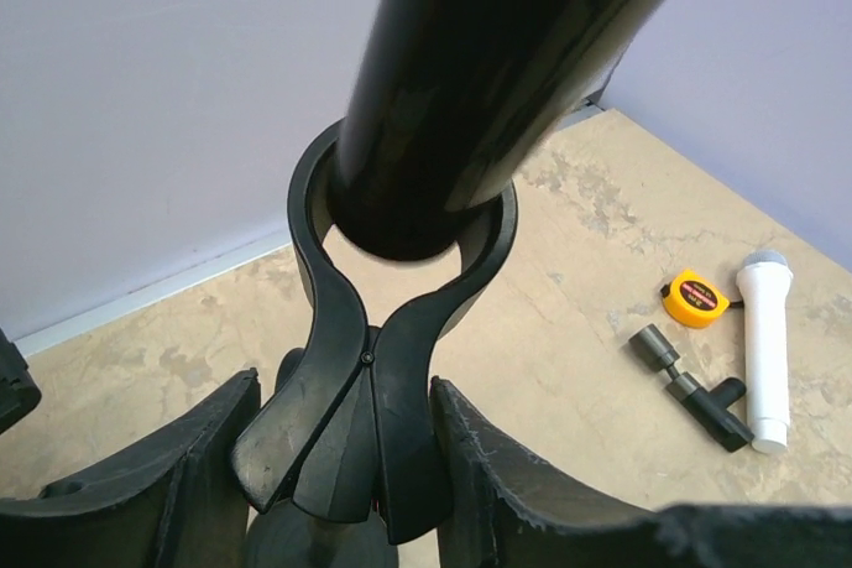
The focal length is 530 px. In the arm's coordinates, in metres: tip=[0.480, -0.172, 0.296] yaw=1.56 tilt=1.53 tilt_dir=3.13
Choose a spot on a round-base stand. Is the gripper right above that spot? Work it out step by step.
Round-base stand: pixel (312, 556)
Where the gripper would land: (348, 388)
Gap right in the picture ~ -0.008 m
Gap up in the picture ~ 0.018 m (measured in the arm's xy plane; from this camera angle, the point appears below the landing spot)
Picture right, in the arm's axes = (cos(yaw), sin(yaw)) = (cos(1.56), sin(1.56)) = (0.011, 1.000)
Picture up, in the arm's axes = (-sin(yaw), cos(yaw)) = (-1.000, 0.011)
Move = gap right * picture right + gap up * picture up = -0.008 * (0.011, 1.000) + 0.018 * (-1.000, 0.011) = (-0.018, -0.008) m
Target = tip + move = (0.480, -0.172) + (-0.018, -0.008) = (0.462, -0.180) m
Length of the move = sqrt((-0.018)**2 + (-0.008)**2) = 0.01970 m
Lined up (within 0.02 m)? 0.01970 < 0.02, so yes
